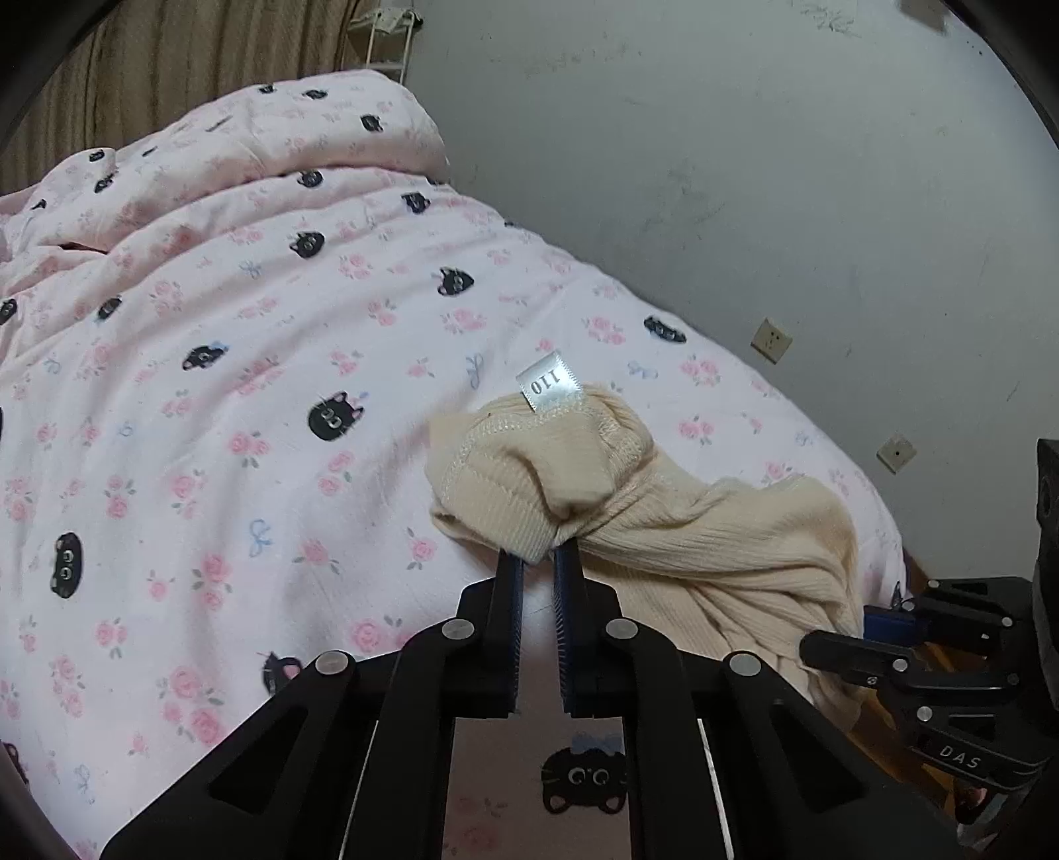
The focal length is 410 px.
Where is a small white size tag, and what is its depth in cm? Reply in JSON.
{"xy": [548, 384], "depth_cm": 13.7}
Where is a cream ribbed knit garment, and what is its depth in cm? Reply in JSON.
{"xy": [676, 530], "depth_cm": 12.3}
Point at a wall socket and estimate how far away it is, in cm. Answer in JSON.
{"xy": [772, 341], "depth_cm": 87.2}
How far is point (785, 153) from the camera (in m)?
0.596
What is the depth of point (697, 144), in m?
0.731
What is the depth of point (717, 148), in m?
0.704
